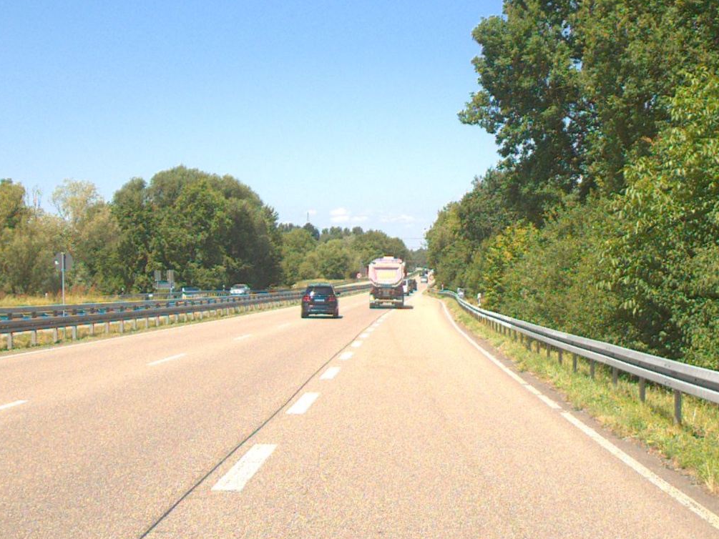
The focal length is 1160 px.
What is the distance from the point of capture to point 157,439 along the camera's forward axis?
39.9 ft

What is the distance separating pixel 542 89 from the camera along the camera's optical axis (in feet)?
131

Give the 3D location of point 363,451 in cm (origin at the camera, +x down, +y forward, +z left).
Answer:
(172, 1141, -4)

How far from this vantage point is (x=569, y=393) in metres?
16.8

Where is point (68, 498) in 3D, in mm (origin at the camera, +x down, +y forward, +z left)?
(1629, 8660, 2164)

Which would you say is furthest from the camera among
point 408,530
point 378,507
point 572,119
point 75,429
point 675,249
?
point 572,119

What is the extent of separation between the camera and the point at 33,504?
28.0ft

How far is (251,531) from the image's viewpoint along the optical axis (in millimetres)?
7482

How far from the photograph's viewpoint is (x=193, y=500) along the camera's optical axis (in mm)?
8574

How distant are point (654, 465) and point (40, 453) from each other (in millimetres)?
5740

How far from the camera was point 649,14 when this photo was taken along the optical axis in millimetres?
25347

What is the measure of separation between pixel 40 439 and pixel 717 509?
280 inches

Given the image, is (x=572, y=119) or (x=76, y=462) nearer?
(x=76, y=462)

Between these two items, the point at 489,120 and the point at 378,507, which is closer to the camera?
the point at 378,507

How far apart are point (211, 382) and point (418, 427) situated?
7256 millimetres

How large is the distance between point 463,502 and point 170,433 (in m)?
5.00

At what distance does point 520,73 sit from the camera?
37.6 m

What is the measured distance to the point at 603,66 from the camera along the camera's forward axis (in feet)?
81.3

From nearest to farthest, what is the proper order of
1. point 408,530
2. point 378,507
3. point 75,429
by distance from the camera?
point 408,530
point 378,507
point 75,429

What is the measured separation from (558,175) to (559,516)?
99.1 feet

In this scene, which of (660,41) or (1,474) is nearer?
(1,474)

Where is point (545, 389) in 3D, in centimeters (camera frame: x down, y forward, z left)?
(187, 1876, -303)

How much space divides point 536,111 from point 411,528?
98.9 feet
